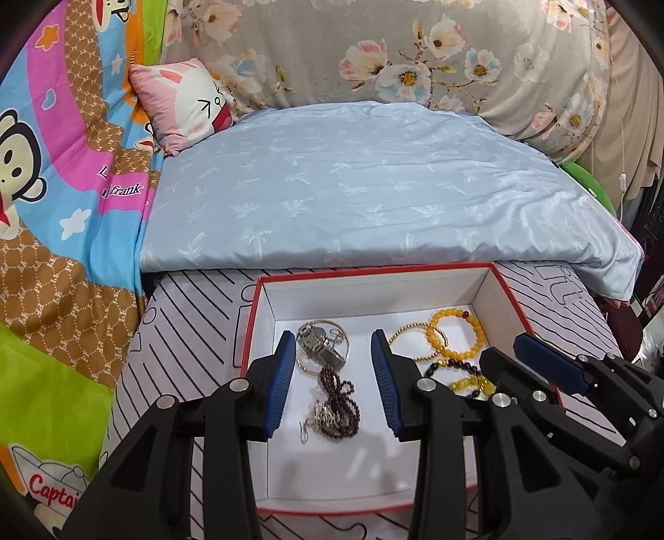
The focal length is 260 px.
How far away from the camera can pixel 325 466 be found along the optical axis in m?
0.155

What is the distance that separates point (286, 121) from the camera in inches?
28.20

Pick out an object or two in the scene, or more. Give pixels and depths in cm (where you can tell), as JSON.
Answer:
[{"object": "folded light blue quilt", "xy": [374, 187], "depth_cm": 38.6}, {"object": "pink pillow", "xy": [187, 104], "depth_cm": 55.3}, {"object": "yellow bead bracelet", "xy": [461, 335]}, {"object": "thin bangle", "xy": [346, 340]}, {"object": "red-rimmed white box", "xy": [374, 279], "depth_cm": 22.5}, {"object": "cartoon blanket", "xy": [62, 208]}]

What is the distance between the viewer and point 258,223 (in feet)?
1.043

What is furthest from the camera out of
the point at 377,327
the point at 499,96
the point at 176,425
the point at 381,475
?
the point at 499,96

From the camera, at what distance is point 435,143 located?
0.585 metres

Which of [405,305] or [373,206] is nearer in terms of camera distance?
[405,305]

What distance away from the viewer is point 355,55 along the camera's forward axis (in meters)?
0.671

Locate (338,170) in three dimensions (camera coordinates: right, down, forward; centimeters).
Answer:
(1.2, -17.7, 43.1)

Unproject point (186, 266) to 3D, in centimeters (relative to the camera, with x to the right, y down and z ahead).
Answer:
(-18.6, -0.4, 29.0)

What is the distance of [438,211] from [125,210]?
49.3 centimetres

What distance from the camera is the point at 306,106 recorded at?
0.823 metres

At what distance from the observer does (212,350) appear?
22.9 cm

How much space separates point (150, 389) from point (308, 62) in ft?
3.297

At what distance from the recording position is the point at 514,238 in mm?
302

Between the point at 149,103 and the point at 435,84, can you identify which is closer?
the point at 149,103

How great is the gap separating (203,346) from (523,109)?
1268 millimetres

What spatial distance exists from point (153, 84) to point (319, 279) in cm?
77.2
